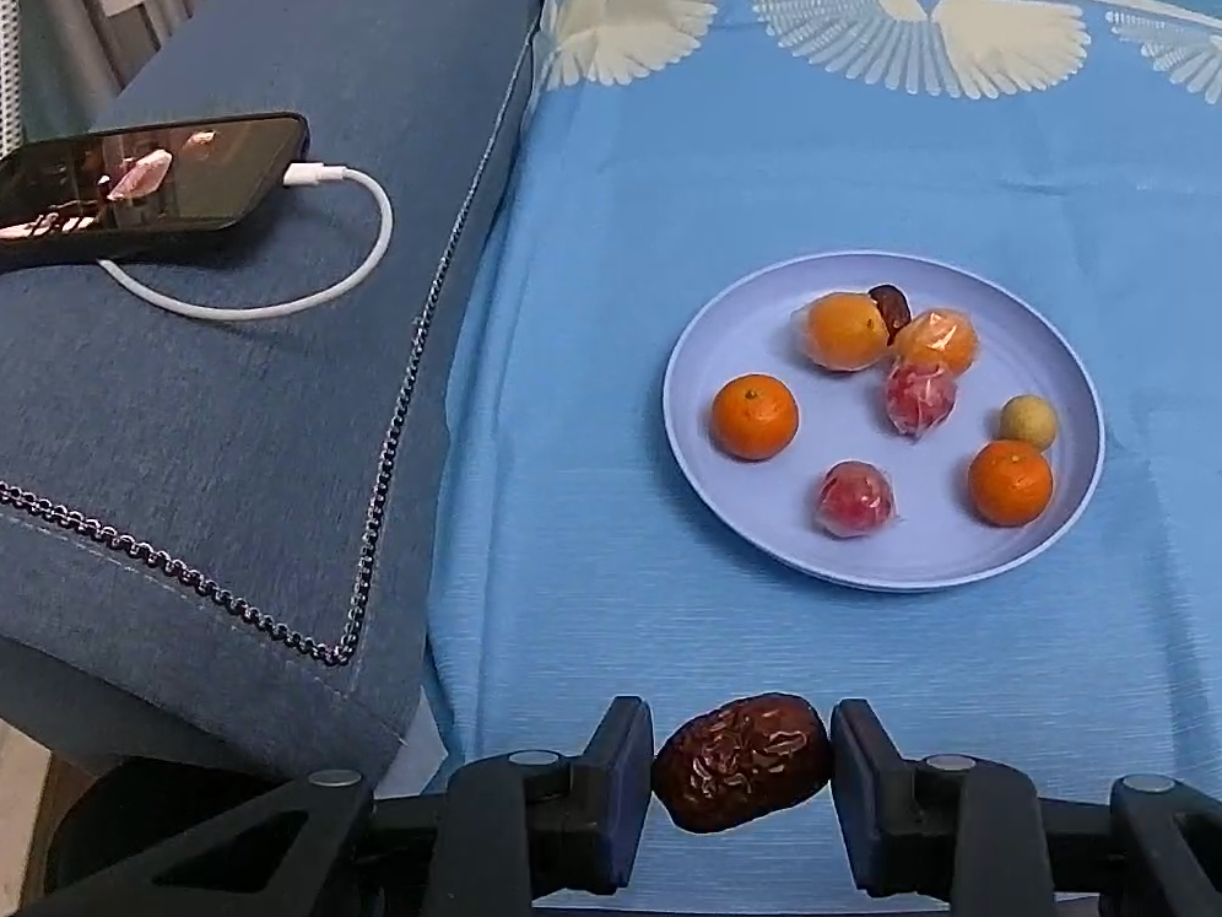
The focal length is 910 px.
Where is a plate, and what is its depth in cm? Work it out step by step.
Location: (933, 545)
Edge pixels: (665, 421), (1102, 421)
Apparent span = 1102 - 665 = 437 px
True span ≈ 19.9 cm
Depth = focal length × true span / apparent span = 910 × 19.9 / 437 = 41.4 cm
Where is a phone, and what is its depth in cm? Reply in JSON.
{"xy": [129, 190], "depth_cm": 26.8}
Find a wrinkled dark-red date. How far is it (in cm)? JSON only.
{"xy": [742, 761], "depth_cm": 13.6}
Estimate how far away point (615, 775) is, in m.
0.11
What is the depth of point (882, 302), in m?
0.44
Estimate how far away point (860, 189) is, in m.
0.53
